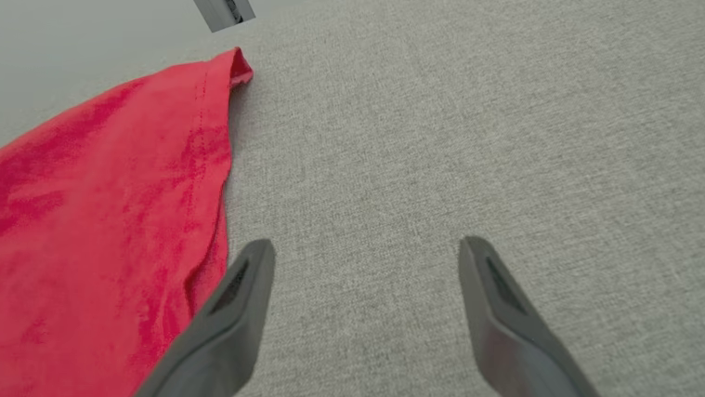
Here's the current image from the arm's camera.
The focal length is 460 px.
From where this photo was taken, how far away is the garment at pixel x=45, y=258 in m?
0.183
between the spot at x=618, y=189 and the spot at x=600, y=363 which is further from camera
spot at x=618, y=189
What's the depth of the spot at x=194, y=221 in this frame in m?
0.185
